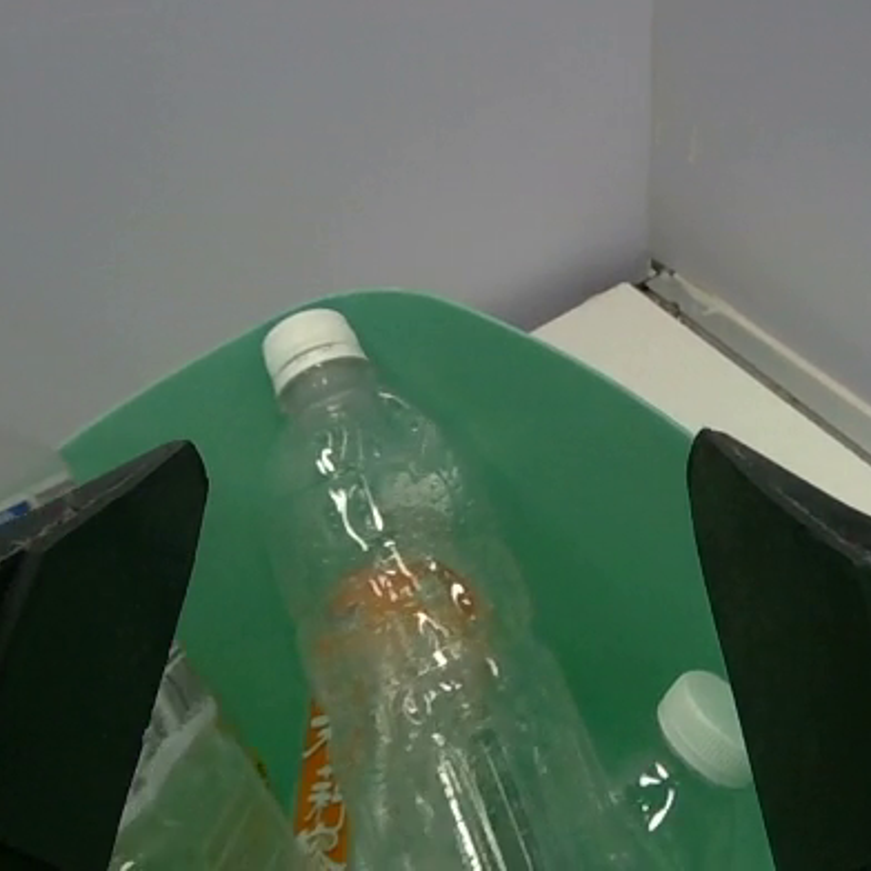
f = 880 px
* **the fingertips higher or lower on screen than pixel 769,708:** higher
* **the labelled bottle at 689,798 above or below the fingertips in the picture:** below
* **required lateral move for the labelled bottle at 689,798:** right
